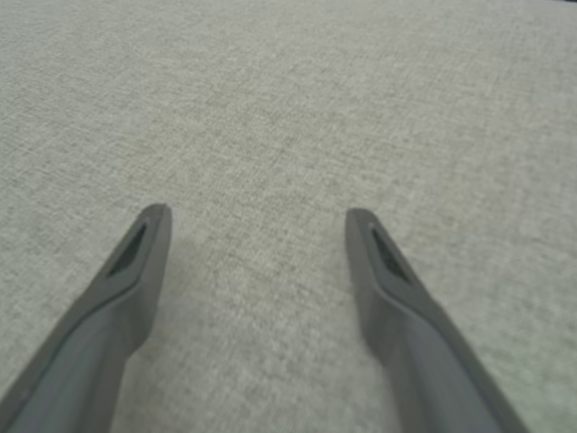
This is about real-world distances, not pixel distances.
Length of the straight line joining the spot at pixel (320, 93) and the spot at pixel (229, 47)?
approx. 2.3 inches
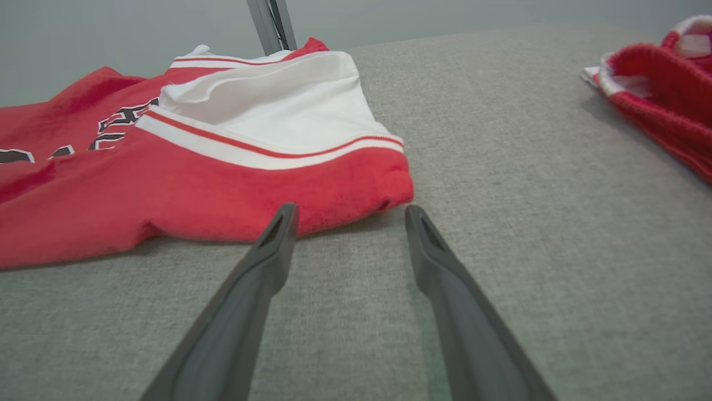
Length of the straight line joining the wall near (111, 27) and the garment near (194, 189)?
approx. 26.0 inches
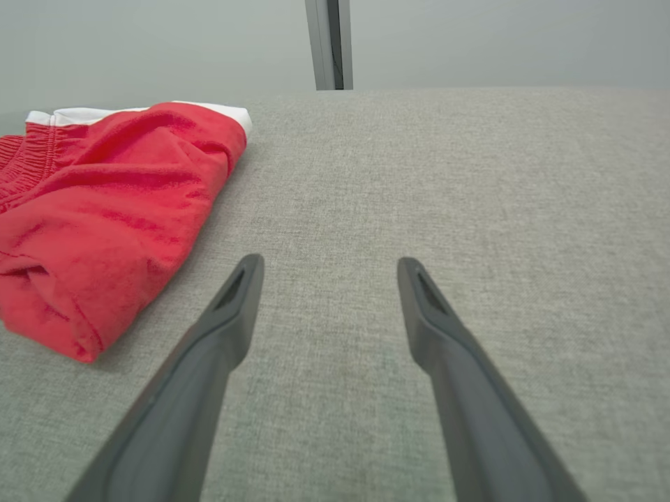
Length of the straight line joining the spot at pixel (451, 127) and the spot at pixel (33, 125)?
approx. 11.1 inches
